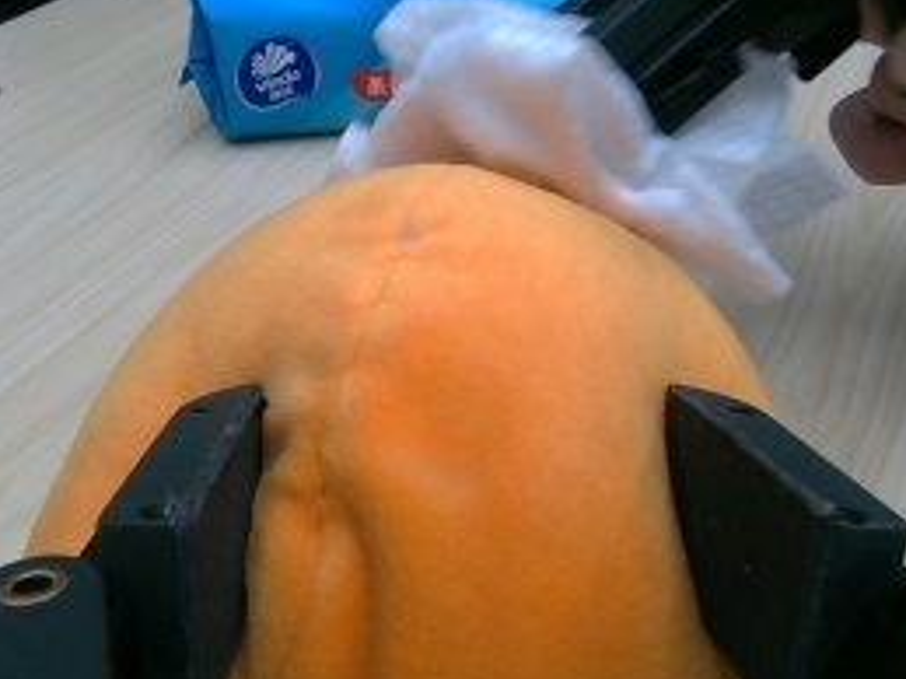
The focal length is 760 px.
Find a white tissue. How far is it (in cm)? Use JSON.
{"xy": [515, 103], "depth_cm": 12.2}
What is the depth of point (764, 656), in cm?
7.4
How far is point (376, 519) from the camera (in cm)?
8.0
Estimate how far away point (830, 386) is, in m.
0.211
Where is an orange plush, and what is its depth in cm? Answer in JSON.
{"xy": [480, 670], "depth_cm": 7.6}
